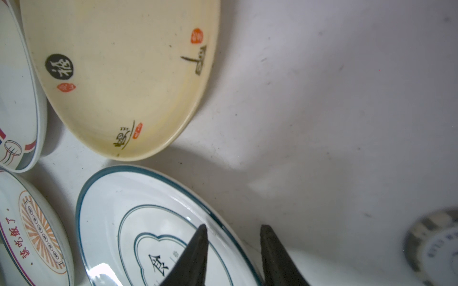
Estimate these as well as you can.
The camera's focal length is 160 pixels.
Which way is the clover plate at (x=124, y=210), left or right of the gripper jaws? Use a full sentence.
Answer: Measured against the claw, the clover plate at (x=124, y=210) lies left.
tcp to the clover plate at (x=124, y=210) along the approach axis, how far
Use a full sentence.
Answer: The forward distance from the fingertips along the tool axis to the clover plate at (x=124, y=210) is 3.1 cm.
